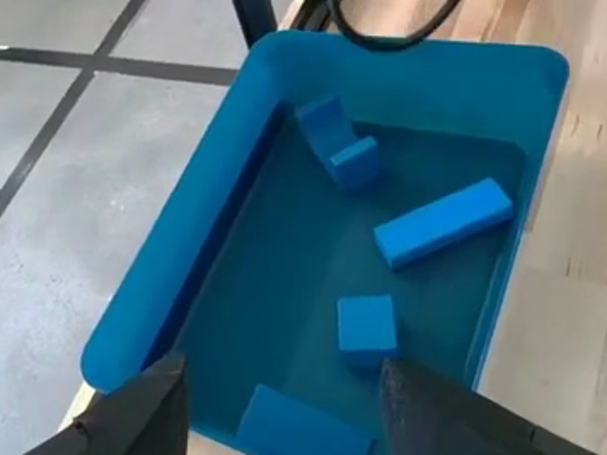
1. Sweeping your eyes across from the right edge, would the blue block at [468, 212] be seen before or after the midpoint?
Before.
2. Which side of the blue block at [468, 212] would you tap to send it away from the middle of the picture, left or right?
Left.
